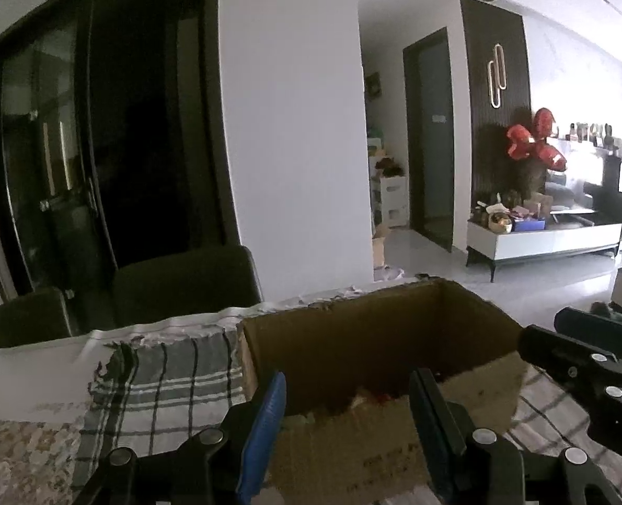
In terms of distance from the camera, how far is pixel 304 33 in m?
1.137

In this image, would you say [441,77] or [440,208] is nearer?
[441,77]

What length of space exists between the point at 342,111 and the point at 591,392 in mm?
1375

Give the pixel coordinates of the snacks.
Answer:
[370, 399]

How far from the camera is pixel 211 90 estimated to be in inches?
45.66

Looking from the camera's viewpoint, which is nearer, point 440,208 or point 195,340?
point 195,340

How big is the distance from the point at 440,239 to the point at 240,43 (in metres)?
2.559

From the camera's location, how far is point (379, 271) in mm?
1870

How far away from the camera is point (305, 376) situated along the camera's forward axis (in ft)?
1.074

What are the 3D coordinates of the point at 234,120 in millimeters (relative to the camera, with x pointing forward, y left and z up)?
(1220, 319, 543)

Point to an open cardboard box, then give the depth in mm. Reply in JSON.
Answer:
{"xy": [352, 456], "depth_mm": 190}

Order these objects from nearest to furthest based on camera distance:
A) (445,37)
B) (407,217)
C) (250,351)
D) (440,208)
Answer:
(250,351) < (445,37) < (440,208) < (407,217)

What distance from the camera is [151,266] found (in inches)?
27.21

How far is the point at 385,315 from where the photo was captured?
328mm

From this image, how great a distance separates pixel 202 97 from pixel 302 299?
1091mm

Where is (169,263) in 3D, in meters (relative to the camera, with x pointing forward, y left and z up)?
(0.697, 0.330, -0.018)

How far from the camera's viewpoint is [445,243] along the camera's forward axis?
9.413 feet

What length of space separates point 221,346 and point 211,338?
3.8 cm

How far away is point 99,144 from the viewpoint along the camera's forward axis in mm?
1253

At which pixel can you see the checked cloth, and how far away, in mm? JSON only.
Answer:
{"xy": [179, 394], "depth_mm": 414}
